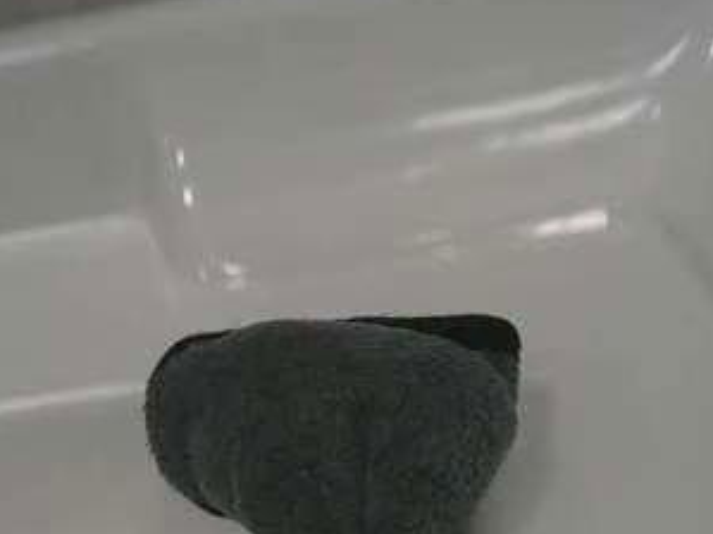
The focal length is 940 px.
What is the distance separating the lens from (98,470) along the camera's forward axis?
0.277m

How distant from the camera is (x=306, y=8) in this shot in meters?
0.316

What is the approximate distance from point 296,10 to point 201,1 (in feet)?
0.109

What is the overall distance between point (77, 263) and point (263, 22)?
0.338 ft

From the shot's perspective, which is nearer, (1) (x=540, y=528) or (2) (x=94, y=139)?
(1) (x=540, y=528)

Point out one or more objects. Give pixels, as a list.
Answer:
- dark towel (339, 439)

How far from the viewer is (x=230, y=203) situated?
31.1cm

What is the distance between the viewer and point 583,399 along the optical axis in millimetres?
255

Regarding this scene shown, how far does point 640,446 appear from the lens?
0.240 m

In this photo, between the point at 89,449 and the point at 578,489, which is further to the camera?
the point at 89,449

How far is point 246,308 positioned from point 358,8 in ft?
0.351

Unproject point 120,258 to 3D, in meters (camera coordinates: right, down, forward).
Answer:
(-0.081, -0.003, 0.316)

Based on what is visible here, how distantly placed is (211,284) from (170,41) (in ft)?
0.285

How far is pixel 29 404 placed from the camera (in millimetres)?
276

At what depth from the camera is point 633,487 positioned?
0.230m

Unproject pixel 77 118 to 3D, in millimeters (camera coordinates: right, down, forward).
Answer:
(-98, -52, 325)

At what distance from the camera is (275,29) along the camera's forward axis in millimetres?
317

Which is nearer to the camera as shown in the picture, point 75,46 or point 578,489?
point 578,489
